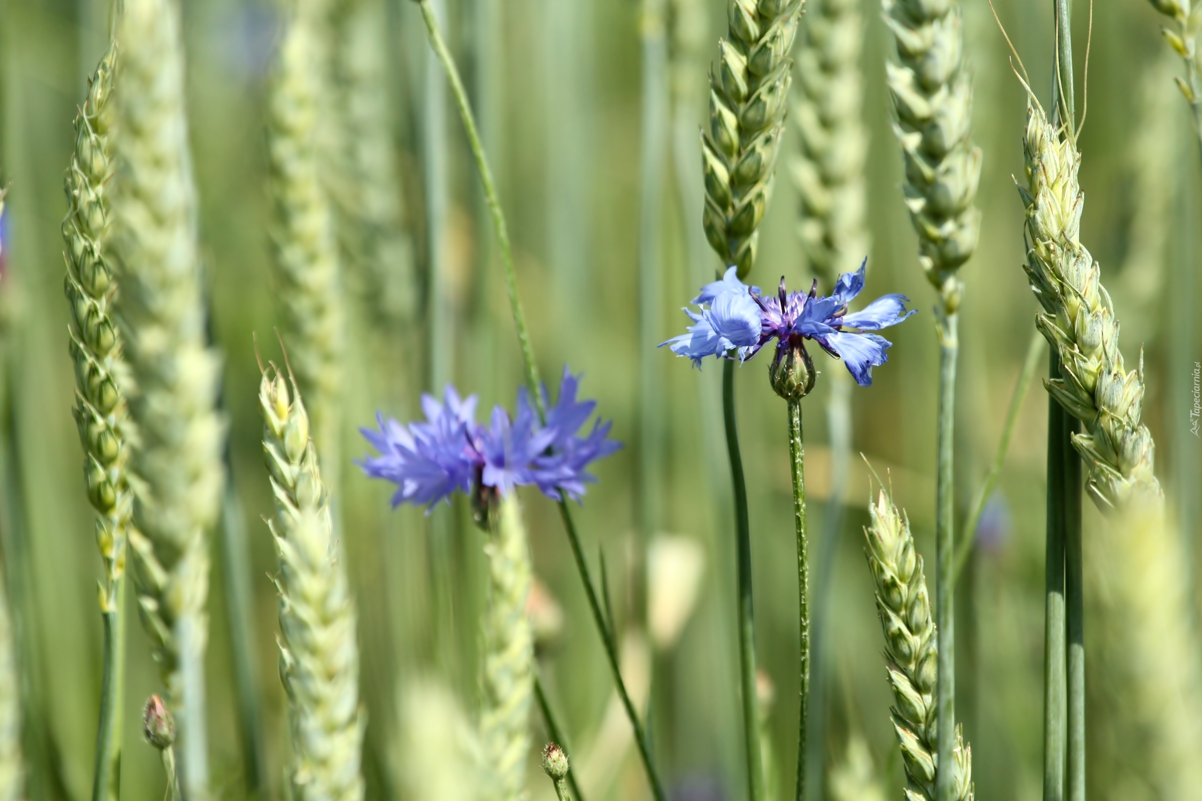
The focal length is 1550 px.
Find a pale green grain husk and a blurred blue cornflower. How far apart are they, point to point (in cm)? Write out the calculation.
Pale green grain husk: at (1083, 324), depth ≈ 23.7 cm
Blurred blue cornflower: at (488, 447), depth ≈ 29.6 cm
Offset across the image ≈ 9.7 cm
Depth offset = 29.6 − 23.7 = 5.9 cm
Distance = √(offset across the image² + depth offset²) = √(9.7² + 5.9²) = 11.4 cm
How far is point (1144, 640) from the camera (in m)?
0.18
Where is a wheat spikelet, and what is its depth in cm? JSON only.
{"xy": [96, 329], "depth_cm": 23.5}
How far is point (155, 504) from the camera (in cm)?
21.6
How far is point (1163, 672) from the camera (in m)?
0.18
